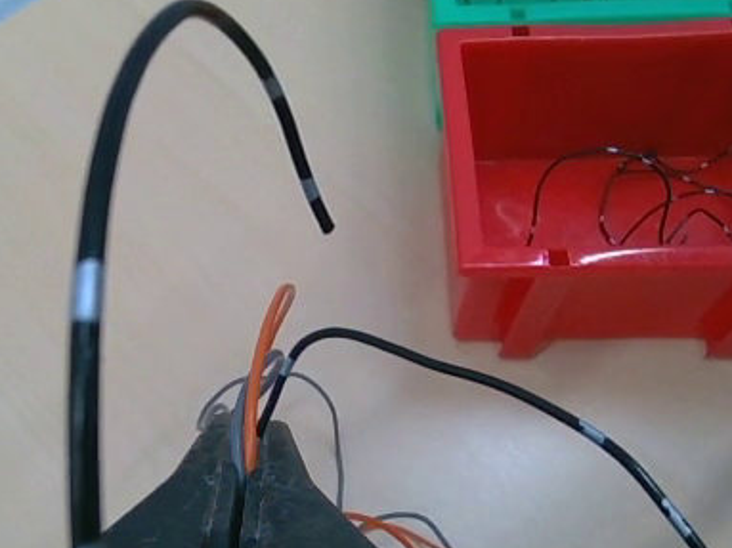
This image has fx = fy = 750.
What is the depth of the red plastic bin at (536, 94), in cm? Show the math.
True size ≈ 12.8 cm
Edge pixels: (656, 25), (668, 336)
Size in the image = √((668 - 656)² + (336 - 25)²) = 311 px
Distance = focal length · true size / size in the image = 750 · 12.8 / 311 = 30.9 cm
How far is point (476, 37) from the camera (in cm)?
30.6
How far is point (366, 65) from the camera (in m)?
0.408
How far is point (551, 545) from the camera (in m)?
0.296
